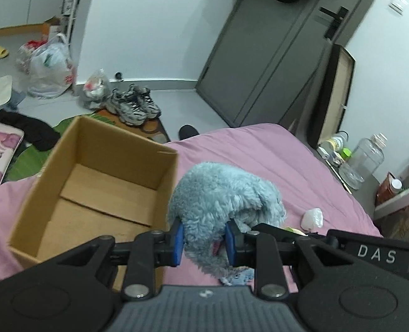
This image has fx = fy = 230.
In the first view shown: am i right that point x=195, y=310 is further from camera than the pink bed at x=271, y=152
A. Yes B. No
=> B.
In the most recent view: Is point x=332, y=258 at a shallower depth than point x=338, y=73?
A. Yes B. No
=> A.
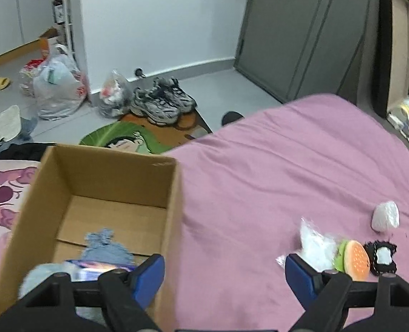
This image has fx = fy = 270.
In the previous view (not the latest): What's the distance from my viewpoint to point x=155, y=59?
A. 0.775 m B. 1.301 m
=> B.
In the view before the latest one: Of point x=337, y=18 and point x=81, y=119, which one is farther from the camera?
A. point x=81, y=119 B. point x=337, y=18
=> B.
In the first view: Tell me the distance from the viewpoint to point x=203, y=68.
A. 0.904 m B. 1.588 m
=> B.
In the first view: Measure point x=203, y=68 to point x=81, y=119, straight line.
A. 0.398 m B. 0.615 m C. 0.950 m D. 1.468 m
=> D.
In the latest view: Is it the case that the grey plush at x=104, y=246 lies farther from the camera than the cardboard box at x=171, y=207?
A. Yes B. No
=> A.
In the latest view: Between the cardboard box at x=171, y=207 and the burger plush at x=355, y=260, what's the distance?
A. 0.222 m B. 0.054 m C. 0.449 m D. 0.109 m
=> A.
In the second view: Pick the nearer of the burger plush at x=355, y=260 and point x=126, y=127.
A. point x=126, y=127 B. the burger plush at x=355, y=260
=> B.
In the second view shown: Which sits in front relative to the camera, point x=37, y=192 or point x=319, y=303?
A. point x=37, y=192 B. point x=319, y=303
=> B.
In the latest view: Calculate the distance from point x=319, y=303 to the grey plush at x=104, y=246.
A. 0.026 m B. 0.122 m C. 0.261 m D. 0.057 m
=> C.
